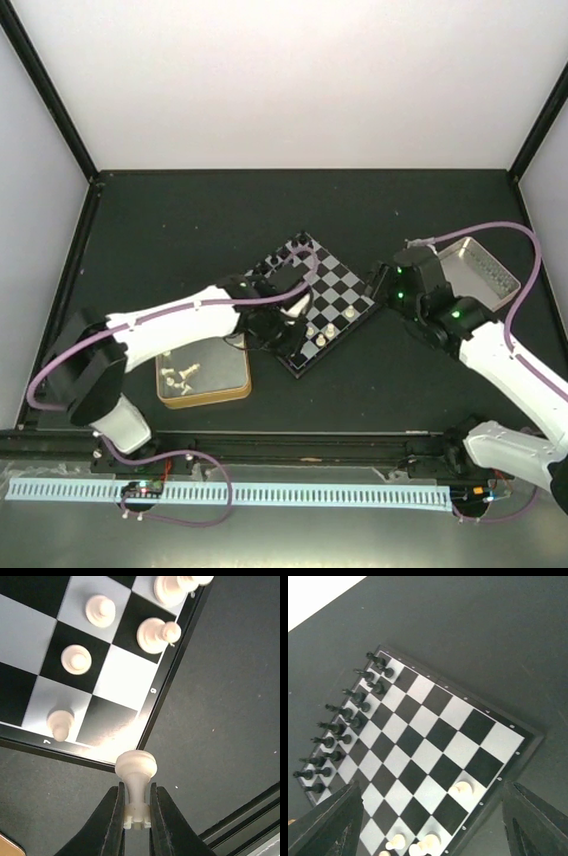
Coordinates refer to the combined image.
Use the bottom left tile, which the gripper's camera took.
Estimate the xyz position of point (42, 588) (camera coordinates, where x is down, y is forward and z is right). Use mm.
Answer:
(-65, 117, -50)

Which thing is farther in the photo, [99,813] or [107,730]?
[107,730]

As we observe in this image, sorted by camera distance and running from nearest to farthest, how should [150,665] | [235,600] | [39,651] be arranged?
[39,651]
[150,665]
[235,600]

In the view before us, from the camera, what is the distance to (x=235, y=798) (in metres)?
0.224

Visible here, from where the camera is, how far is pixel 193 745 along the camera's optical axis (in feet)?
0.628

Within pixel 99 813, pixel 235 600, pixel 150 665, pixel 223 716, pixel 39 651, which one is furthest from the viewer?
pixel 223 716

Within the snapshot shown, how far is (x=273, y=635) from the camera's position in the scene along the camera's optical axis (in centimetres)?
18.8

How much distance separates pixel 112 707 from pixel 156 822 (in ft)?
0.297

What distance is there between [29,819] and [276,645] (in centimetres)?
23.6

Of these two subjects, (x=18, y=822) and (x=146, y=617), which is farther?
(x=18, y=822)

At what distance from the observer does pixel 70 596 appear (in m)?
0.122

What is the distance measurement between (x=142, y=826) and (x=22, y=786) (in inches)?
4.25

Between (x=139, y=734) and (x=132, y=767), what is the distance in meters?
0.059

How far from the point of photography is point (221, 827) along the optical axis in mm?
228

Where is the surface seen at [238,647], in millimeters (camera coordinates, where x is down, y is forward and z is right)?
(-53, 181, 77)

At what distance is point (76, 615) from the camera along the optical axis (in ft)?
0.411

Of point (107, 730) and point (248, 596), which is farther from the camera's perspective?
point (248, 596)

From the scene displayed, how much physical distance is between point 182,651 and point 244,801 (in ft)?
0.549

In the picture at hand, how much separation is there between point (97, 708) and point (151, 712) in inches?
1.44

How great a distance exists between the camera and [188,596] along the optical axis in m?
0.143

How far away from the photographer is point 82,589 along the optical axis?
123mm

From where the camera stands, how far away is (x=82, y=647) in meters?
0.126

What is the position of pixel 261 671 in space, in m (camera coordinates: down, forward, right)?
(-0.037, 0.194, 0.101)
